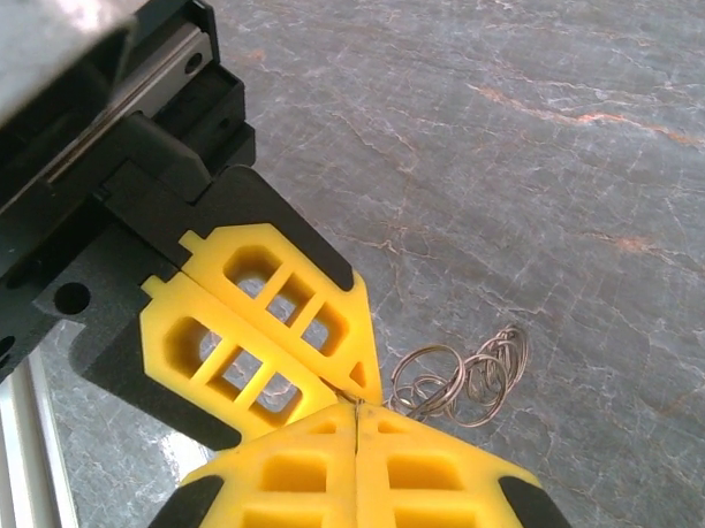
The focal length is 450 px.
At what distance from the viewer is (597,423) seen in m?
0.228

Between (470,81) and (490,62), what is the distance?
0.092 feet

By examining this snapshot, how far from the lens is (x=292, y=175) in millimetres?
358

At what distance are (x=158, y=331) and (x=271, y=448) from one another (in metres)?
0.036

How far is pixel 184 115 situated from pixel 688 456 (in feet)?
0.862

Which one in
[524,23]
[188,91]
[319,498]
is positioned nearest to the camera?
[319,498]

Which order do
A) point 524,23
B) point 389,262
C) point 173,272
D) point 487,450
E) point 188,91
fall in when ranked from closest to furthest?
point 173,272, point 188,91, point 487,450, point 389,262, point 524,23

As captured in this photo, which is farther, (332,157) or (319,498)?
(332,157)

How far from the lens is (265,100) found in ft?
1.356

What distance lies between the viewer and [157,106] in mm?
109

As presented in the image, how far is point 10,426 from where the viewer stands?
29.4 cm

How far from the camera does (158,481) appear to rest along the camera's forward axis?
0.840ft

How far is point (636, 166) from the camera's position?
0.302m

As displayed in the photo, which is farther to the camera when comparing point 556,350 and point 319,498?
point 556,350

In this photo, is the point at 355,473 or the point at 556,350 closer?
the point at 355,473

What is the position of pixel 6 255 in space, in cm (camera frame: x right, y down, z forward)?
(-6.3, -0.1, 8.3)

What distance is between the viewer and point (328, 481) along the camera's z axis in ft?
0.210

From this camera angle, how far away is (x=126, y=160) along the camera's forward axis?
91 mm

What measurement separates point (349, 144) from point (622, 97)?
212 mm

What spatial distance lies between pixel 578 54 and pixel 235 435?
0.404 metres

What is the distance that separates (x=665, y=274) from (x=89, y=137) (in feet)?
0.963

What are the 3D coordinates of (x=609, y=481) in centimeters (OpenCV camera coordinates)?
(12.4, 10.5, 21.5)

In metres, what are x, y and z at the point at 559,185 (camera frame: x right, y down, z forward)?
(0.142, -0.054, 0.305)
